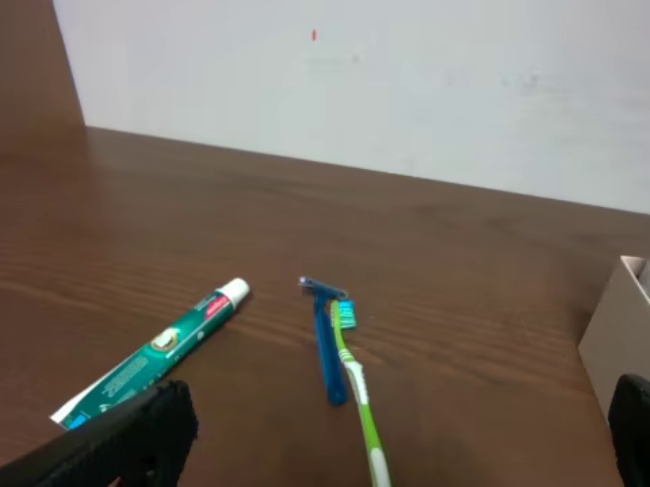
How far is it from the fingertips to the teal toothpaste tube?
9.8 inches.
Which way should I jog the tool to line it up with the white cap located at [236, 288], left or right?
Left.
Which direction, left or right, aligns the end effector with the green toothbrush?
Left.
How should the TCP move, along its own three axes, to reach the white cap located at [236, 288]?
Left 4.8 inches / down 4.4 inches / forward 8.8 inches.
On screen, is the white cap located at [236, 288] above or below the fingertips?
Above.
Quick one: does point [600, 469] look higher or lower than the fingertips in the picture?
Lower.
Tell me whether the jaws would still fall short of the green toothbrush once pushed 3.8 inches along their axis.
Yes.
